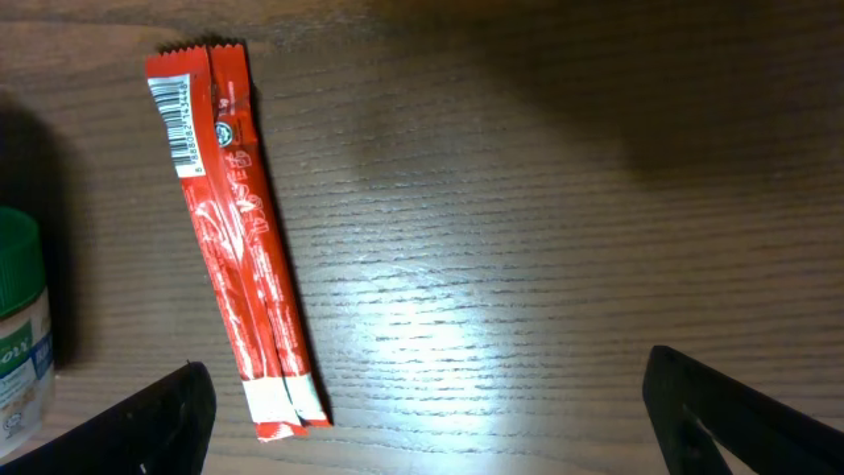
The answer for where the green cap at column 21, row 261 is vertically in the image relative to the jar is up.
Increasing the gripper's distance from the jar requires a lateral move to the right.
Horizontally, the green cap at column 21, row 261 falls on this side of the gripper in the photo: left
